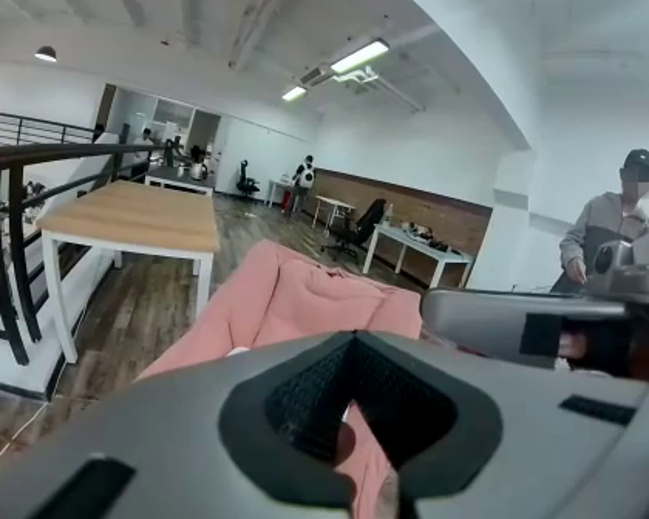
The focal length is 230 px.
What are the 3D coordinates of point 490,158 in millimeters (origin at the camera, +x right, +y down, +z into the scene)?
(2134, -1251, 2356)

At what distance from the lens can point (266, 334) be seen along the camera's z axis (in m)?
0.787

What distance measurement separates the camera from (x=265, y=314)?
0.810 m

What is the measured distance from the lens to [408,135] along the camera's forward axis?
3.403 meters

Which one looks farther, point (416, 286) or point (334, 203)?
point (334, 203)

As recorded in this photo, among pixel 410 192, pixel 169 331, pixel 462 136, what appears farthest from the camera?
pixel 410 192

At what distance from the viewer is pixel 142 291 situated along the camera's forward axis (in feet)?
5.279

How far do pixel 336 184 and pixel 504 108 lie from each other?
3.950 meters

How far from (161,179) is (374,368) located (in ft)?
9.323

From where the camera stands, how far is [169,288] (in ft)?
5.793

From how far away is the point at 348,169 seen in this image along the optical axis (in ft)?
15.209

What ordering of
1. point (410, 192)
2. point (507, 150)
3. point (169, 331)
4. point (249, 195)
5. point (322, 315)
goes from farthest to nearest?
point (249, 195), point (410, 192), point (507, 150), point (169, 331), point (322, 315)

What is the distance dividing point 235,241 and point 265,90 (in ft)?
14.150

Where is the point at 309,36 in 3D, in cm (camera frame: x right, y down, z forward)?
(-34.4, -356.1, 274.1)

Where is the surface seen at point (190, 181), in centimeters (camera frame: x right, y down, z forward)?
(-152.8, -82.9, 237.9)

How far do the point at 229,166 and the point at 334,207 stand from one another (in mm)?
3058

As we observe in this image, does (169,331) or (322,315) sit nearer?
(322,315)

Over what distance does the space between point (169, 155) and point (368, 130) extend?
3.668 m

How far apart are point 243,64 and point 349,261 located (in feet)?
16.415

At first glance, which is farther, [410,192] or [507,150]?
[410,192]

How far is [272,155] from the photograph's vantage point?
223.80 inches

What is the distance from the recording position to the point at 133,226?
91.3 cm

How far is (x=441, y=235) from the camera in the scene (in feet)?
10.038
